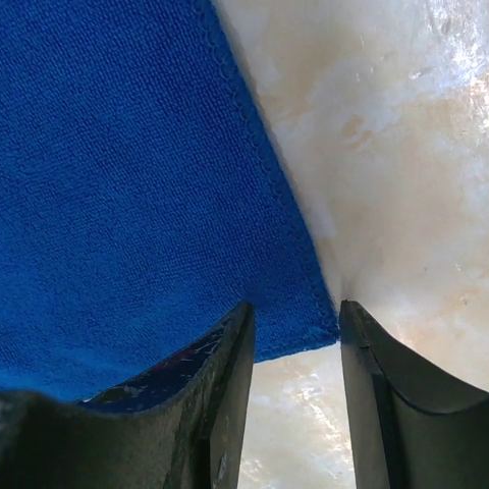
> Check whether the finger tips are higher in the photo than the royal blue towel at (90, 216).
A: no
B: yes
A
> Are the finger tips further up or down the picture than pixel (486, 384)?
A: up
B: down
A
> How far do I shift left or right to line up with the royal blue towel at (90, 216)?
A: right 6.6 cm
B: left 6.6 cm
B
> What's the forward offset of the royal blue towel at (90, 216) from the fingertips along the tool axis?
1.6 cm
